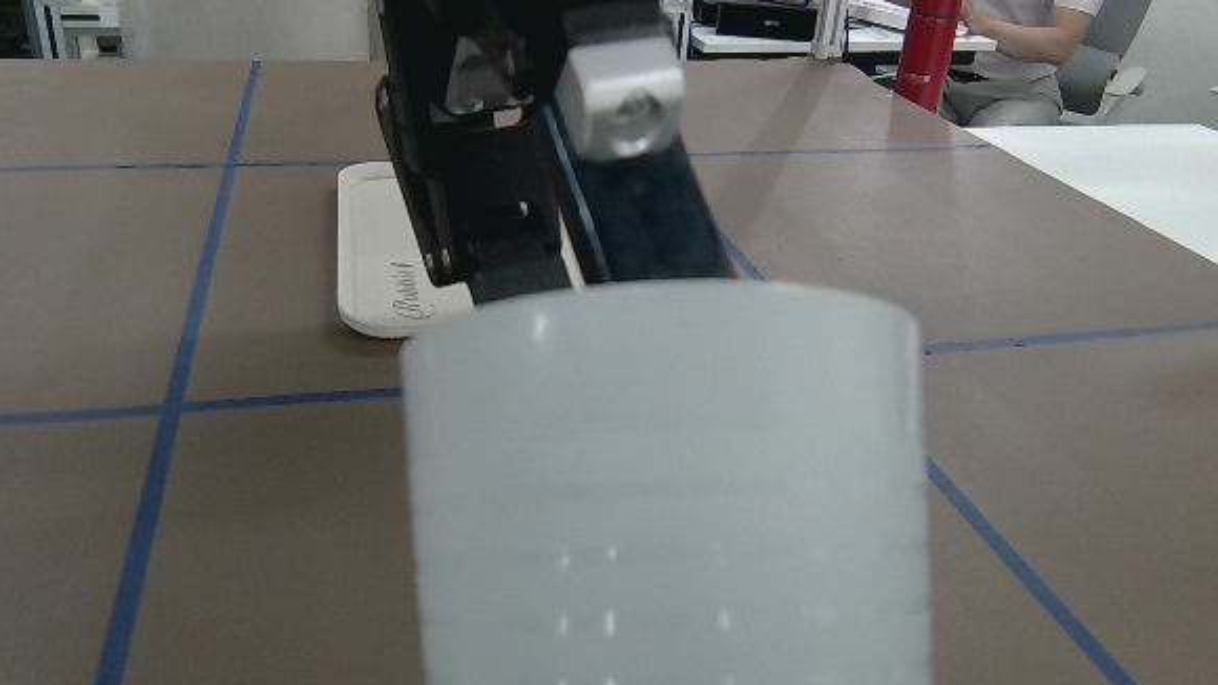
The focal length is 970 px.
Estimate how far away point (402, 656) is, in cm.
39.0
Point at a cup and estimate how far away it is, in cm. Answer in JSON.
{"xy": [666, 475], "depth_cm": 10.7}
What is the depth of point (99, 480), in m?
0.477
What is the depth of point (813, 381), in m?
0.114
